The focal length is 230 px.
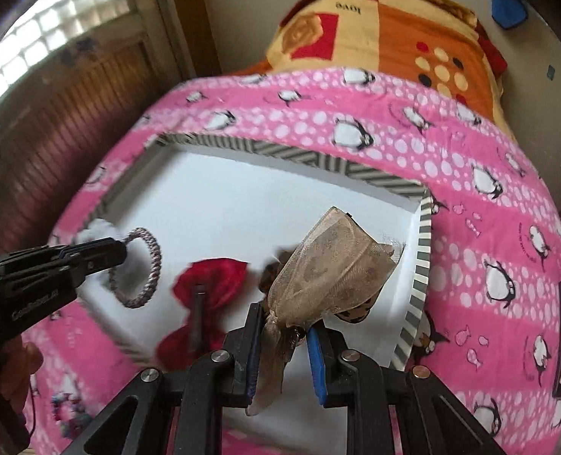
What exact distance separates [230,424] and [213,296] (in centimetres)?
10.0

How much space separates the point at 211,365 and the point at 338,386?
0.04 metres

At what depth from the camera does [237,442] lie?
4.37 inches

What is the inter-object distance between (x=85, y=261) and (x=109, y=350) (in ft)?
0.37

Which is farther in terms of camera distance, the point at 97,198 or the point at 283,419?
the point at 97,198

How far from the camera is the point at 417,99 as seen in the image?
27.7cm

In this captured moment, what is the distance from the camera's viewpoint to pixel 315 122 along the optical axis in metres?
0.28

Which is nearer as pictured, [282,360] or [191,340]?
[282,360]

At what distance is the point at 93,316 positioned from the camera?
140 millimetres

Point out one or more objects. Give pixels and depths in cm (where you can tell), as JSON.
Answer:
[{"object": "orange-yellow blanket", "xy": [391, 33]}, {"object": "hair tie", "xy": [152, 271]}, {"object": "beige mesh bow scrunchie", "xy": [330, 271]}, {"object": "red bow", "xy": [209, 286], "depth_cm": 16.6}]

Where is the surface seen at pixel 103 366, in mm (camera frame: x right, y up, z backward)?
(-169, -126, -143)

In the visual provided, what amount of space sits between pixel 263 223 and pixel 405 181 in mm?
136

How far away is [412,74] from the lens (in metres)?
0.30

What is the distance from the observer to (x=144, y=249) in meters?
0.17

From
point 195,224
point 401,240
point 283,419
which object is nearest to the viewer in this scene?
point 283,419

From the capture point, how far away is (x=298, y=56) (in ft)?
1.19

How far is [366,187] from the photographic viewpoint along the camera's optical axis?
0.21 metres

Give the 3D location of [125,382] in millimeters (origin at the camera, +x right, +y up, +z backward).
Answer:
(-137, -131, -136)
